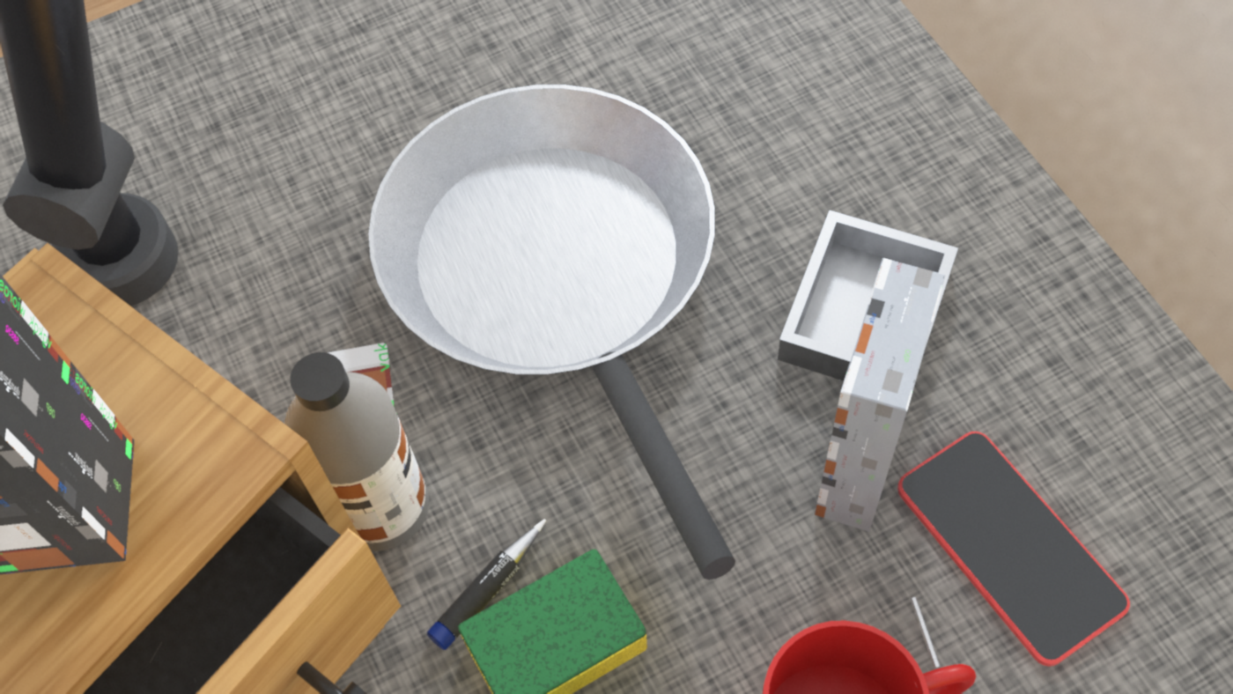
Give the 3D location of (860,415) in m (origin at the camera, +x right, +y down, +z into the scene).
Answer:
(0.133, 0.037, 0.773)

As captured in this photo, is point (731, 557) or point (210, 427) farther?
point (731, 557)

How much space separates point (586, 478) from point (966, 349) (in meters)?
0.28

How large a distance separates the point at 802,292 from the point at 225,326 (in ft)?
1.33

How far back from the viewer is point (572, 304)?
39.01 inches

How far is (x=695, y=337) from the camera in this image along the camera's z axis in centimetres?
97.8

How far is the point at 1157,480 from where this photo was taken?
2.995 ft

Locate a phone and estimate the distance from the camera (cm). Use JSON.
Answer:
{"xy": [1013, 548], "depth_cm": 88.6}

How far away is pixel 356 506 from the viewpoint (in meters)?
0.85

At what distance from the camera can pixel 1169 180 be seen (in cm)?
112.4

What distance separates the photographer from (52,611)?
651 millimetres

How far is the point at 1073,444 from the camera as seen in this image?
0.93m

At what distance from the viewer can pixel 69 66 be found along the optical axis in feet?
2.61

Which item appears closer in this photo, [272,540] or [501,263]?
[272,540]

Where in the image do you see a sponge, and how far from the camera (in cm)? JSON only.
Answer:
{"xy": [556, 631], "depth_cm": 84.5}

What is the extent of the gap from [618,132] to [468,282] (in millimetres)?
158

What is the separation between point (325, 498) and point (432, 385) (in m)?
0.24

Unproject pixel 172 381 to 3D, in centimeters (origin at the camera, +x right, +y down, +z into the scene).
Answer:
(-22.3, 1.7, 70.7)

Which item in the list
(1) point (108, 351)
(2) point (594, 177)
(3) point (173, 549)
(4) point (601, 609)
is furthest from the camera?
(2) point (594, 177)
